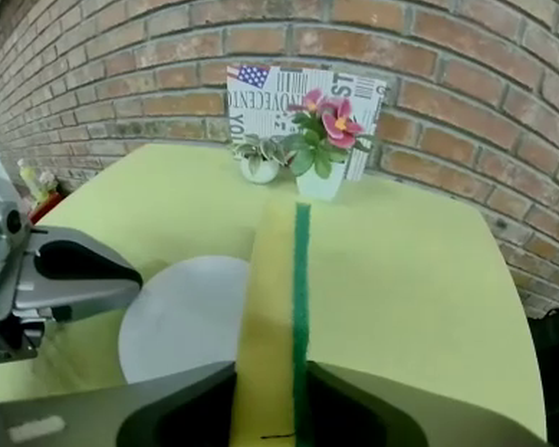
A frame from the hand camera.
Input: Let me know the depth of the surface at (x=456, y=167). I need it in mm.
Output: 344 mm
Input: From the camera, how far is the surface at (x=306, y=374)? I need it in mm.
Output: 81 mm
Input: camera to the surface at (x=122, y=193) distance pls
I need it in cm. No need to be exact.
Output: 35 cm
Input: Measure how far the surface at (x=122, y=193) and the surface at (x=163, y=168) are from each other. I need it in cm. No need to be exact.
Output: 10 cm
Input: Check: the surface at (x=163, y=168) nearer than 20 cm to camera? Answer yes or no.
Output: No
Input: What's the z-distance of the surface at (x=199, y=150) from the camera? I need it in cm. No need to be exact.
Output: 48 cm
